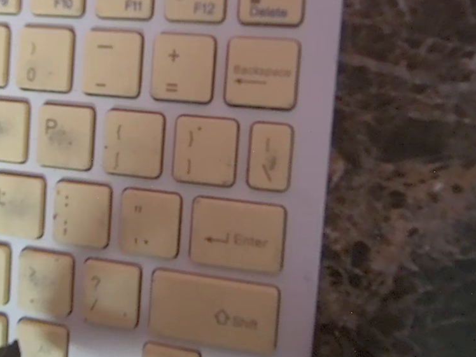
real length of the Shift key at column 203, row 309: 0.03 m
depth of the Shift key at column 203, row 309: 0.10 m
